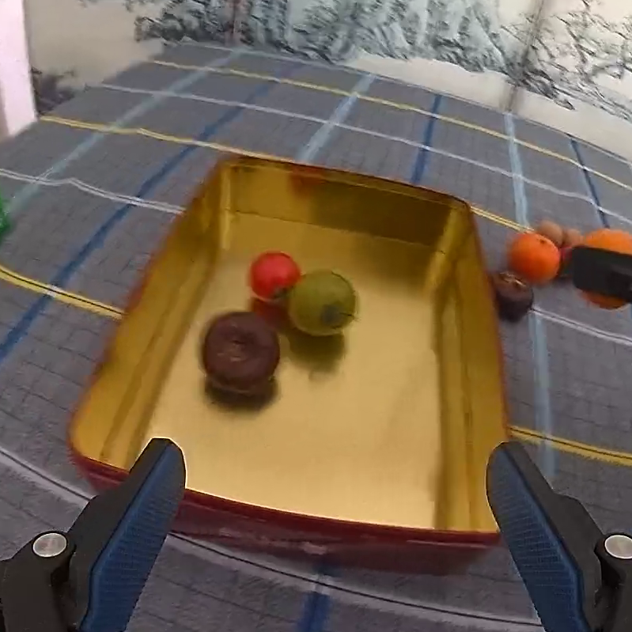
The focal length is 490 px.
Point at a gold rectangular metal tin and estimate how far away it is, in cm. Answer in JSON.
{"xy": [381, 424], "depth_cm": 24.8}
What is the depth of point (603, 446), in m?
0.253
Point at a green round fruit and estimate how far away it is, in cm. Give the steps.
Position in the image: (320, 303)
Endpoints: (297, 328), (346, 279)
Span in pixels = √((346 - 297)² + (328 - 279)²) = 69 px
True span ≈ 3.8 cm
Depth = focal length · true span / span in pixels = 490 · 3.8 / 69 = 27.0 cm
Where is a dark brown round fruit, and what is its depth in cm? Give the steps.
Position in the image: (241, 346)
Endpoints: (240, 311), (240, 394)
Span in pixels = 394 - 311 = 83 px
True span ≈ 4.1 cm
Depth = focal length · true span / span in pixels = 490 · 4.1 / 83 = 24.2 cm
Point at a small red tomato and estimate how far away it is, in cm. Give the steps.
Position in the image: (272, 274)
Endpoints: (253, 293), (290, 256)
Span in pixels = √((290 - 253)² + (293 - 256)²) = 52 px
True span ≈ 3.0 cm
Depth = focal length · true span / span in pixels = 490 · 3.0 / 52 = 28.3 cm
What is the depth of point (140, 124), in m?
0.447
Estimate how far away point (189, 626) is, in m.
0.161
